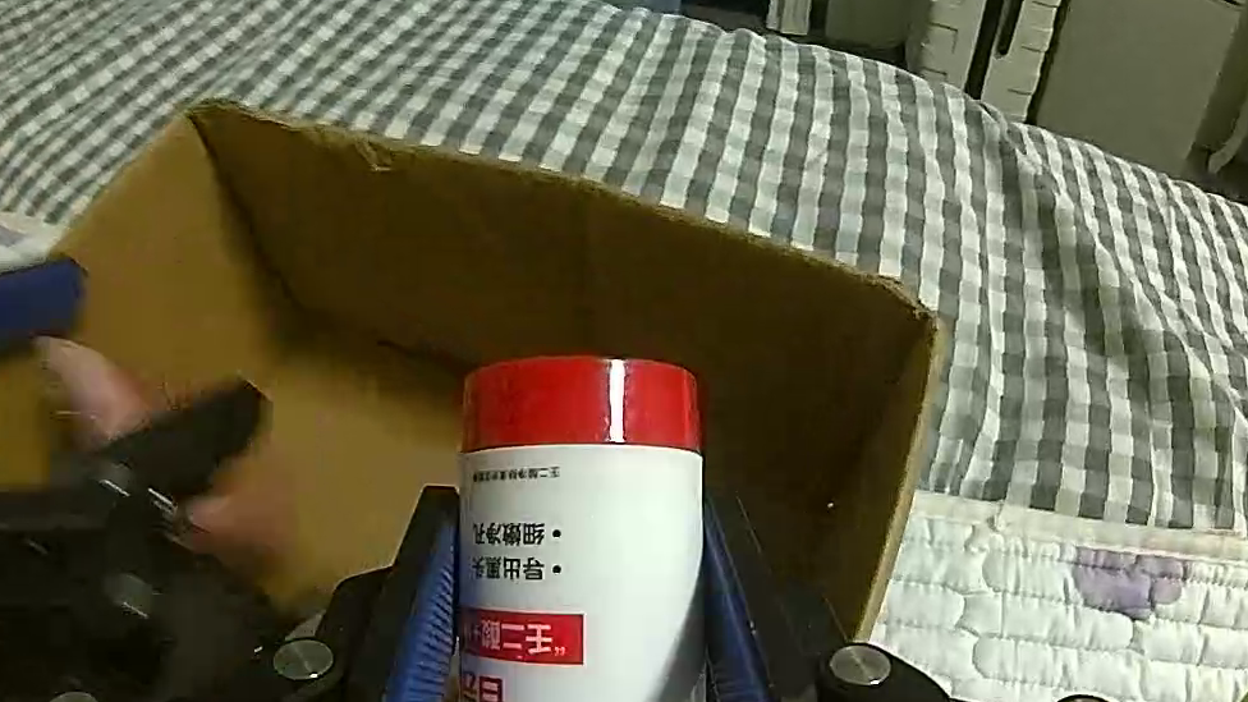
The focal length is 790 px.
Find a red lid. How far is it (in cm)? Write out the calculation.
Location: (550, 398)
Edges: (464, 403), (697, 403)
Apparent size = 697 - 464 = 233 px
Physical size ≈ 3.0 cm
Distance from the camera = focal length × physical size / apparent size = 790 × 3.0 / 233 = 10.2 cm
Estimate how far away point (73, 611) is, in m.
0.094
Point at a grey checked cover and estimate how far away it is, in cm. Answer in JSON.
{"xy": [1160, 357], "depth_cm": 23.9}
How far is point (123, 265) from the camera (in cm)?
20.3
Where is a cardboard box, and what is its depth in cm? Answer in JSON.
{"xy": [343, 271], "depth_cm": 24.7}
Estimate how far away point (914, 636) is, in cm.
20.7
